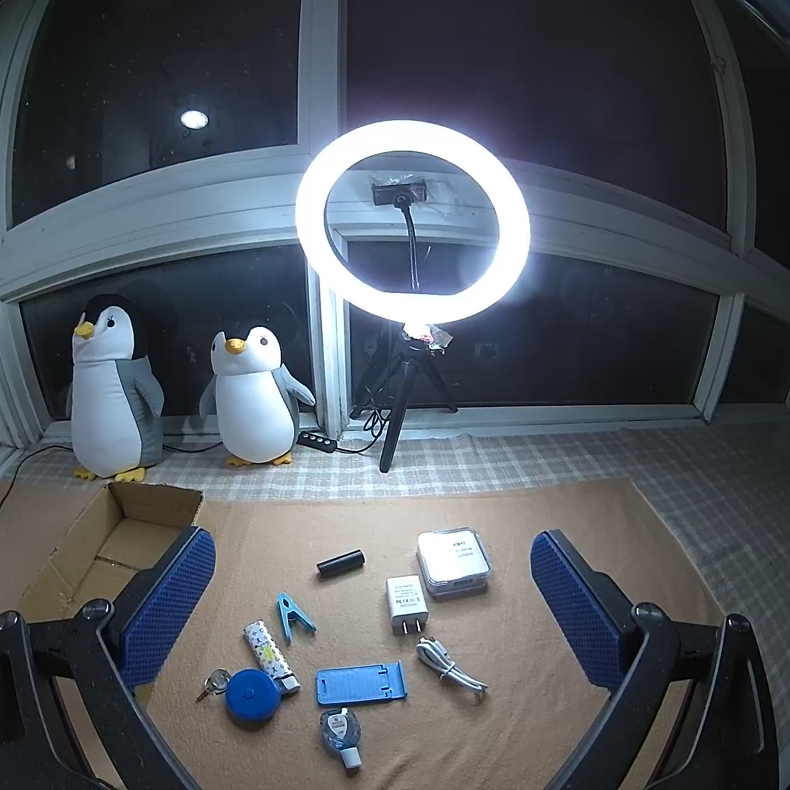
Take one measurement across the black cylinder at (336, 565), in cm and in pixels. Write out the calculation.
True span ~ 5.4 cm
Edges: (317, 573), (364, 556)
Apparent span = sqrt((364 - 317)**2 + (573 - 556)**2) = 50 px
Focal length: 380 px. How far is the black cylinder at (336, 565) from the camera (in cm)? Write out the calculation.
Distance = focal length * true span / apparent span = 380 * 5.4 / 50 = 41.0 cm
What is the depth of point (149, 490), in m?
0.41
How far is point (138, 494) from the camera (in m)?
0.42
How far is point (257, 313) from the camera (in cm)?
56.9
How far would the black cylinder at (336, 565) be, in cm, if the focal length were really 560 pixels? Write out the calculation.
Distance = focal length * true span / apparent span = 560 * 5.4 / 50 = 60.5 cm
